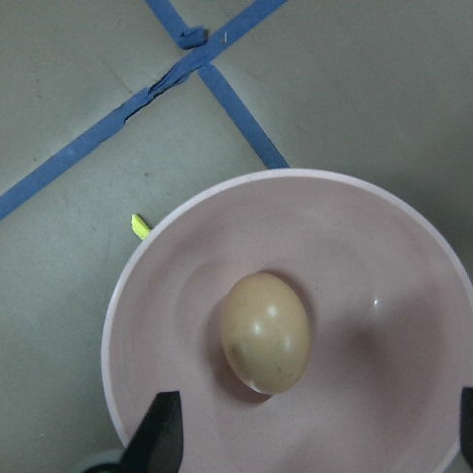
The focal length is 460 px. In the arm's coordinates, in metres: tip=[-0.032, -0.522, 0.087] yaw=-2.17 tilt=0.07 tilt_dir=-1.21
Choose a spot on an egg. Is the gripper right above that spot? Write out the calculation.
Egg: at (265, 332)
Going straight down, the gripper lands at: (305, 355)
Gap right in the picture ≈ -0.018 m
Gap up in the picture ≈ 0.012 m
Picture right, in the arm's axes = (cos(yaw), sin(yaw)) = (cos(-2.17), sin(-2.17)) = (-0.564, -0.826)
Picture up, in the arm's axes = (-sin(yaw), cos(yaw)) = (0.826, -0.564)
Move = gap right · picture right + gap up · picture up = -0.018 · (-0.564, -0.826) + 0.012 · (0.826, -0.564) = (0.020, 0.008) m
Target = tip + move = (-0.032, -0.522) + (0.020, 0.008) = (-0.012, -0.514) m
Distance to move = √(0.020² + 0.008²) = 0.022 m
Lined up (within 0.02 m)? 0.022 ≥ 0.02, so no
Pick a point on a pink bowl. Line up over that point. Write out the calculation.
Pink bowl: at (385, 291)
Going straight down, the gripper lands at: (305, 355)
Gap right in the picture ≈ 0.040 m
Gap up in the picture ≈ 0.028 m
Picture right, in the arm's axes = (cos(yaw), sin(yaw)) = (cos(-2.17), sin(-2.17)) = (-0.564, -0.826)
Picture up, in the arm's axes = (-sin(yaw), cos(yaw)) = (0.826, -0.564)
Move = gap right · picture right + gap up · picture up = 0.040 · (-0.564, -0.826) + 0.028 · (0.826, -0.564) = (0.001, -0.049) m
Target = tip + move = (-0.032, -0.522) + (0.001, -0.049) = (-0.031, -0.571) m
Distance to move = √(0.001² + (-0.049)²) = 0.049 m
Lined up already (within 0.02 m)? 0.049 ≥ 0.02, so no
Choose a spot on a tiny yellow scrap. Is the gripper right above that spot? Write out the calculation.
Tiny yellow scrap: at (138, 227)
Going straight down, the gripper lands at: (305, 355)
Gap right in the picture ≈ -0.084 m
Gap up in the picture ≈ 0.060 m
Picture right, in the arm's axes = (cos(yaw), sin(yaw)) = (cos(-2.17), sin(-2.17)) = (-0.564, -0.826)
Picture up, in the arm's axes = (-sin(yaw), cos(yaw)) = (0.826, -0.564)
Move = gap right · picture right + gap up · picture up = -0.084 · (-0.564, -0.826) + 0.060 · (0.826, -0.564) = (0.097, 0.036) m
Target = tip + move = (-0.032, -0.522) + (0.097, 0.036) = (0.065, -0.486) m
Distance to move = √(0.097² + 0.036²) = 0.103 m
Lined up (within 0.02 m)? 0.103 ≥ 0.02, so no
